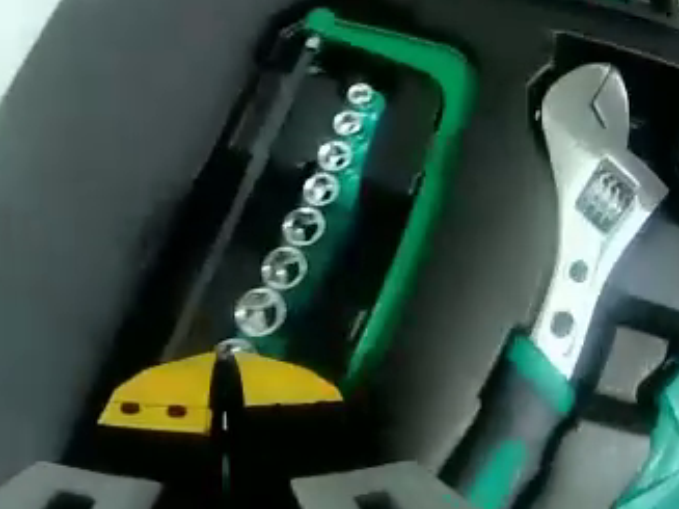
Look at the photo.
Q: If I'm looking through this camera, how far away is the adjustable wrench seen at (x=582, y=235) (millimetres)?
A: approx. 119mm
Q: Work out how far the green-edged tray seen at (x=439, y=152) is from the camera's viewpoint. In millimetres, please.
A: approx. 136mm
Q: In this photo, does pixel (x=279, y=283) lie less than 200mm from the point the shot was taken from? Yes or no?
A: yes
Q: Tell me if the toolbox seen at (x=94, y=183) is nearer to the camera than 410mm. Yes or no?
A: yes
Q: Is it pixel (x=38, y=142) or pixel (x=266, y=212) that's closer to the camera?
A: pixel (x=266, y=212)
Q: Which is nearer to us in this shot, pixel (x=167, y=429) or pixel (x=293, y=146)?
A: pixel (x=167, y=429)
